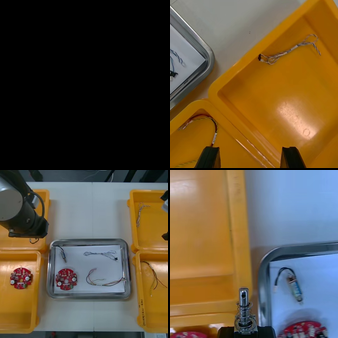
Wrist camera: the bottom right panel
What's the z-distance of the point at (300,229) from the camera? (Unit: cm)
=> 23.0 cm
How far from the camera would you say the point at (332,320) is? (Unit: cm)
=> 27.8 cm
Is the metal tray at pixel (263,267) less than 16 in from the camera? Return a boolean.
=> True
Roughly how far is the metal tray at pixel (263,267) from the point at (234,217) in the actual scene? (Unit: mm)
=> 84 mm
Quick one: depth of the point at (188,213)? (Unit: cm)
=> 20.6 cm
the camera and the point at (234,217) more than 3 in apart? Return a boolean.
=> True
